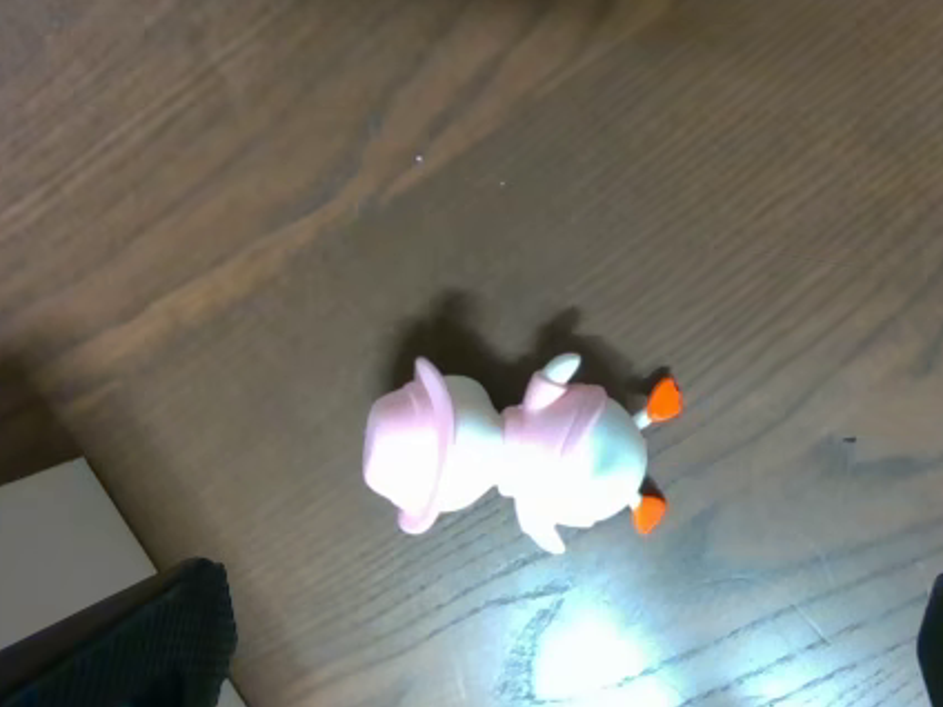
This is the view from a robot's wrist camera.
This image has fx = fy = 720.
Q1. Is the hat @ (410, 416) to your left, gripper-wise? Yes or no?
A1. yes

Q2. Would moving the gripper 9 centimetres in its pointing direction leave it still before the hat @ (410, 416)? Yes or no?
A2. yes

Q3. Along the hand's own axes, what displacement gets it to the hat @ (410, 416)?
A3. left by 5.6 centimetres, down by 5.4 centimetres and forward by 15.4 centimetres

